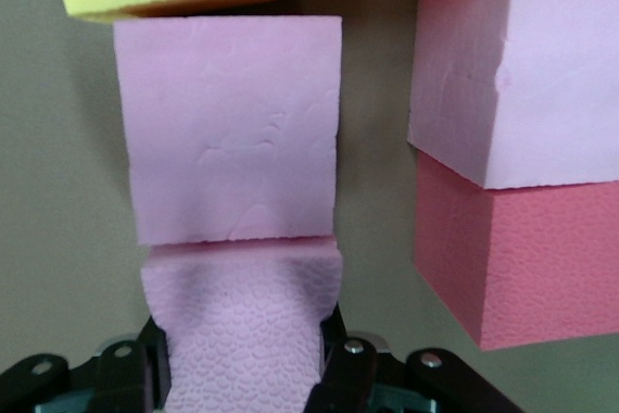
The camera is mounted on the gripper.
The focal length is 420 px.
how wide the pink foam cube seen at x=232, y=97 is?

2.2 in

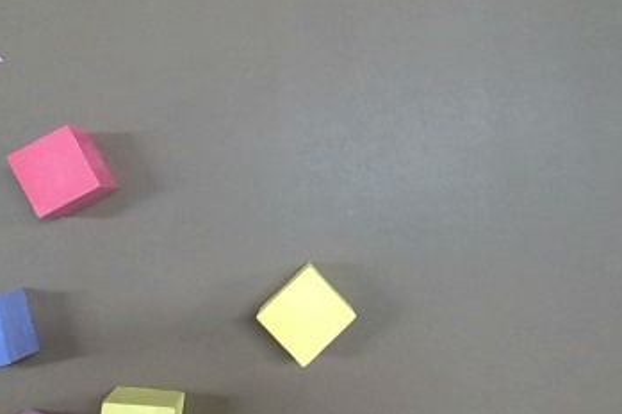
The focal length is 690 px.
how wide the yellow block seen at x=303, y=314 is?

2.6 in

